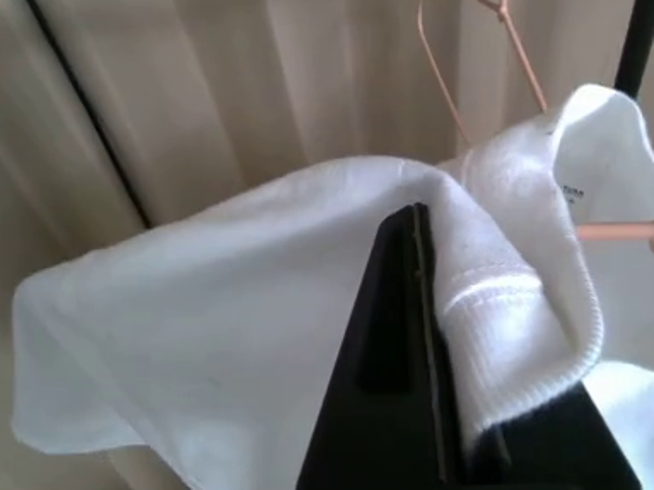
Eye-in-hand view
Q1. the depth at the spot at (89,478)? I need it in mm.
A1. 1068

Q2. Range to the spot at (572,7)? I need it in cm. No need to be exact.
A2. 66

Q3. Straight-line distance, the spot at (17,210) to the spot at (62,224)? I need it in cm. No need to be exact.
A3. 5

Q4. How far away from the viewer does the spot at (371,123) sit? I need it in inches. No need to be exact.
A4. 28

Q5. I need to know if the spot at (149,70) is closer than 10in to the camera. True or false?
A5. False

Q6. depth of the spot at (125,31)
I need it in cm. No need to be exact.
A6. 56

